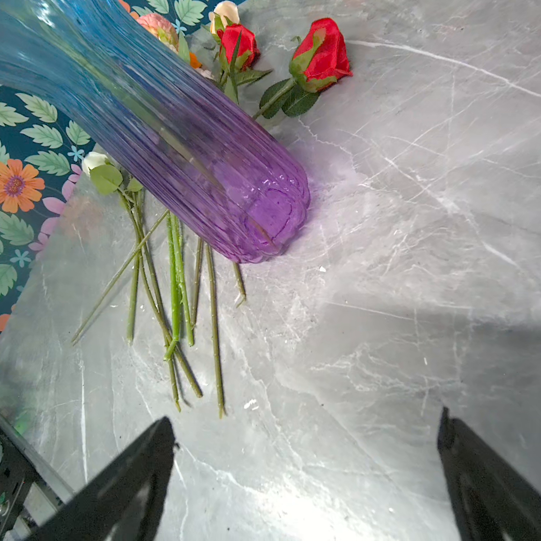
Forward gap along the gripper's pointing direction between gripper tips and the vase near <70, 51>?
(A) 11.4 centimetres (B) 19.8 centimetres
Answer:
(A)
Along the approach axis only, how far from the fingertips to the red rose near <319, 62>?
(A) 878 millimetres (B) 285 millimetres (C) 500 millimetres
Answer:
(B)
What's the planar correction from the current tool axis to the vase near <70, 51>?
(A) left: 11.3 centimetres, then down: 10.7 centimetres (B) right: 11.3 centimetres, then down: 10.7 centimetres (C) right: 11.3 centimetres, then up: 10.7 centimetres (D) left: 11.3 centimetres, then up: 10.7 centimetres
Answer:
(D)
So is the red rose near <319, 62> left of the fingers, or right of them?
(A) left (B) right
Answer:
(B)
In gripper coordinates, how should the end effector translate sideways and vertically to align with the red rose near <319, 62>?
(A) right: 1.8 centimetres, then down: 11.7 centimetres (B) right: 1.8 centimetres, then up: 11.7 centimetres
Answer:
(B)
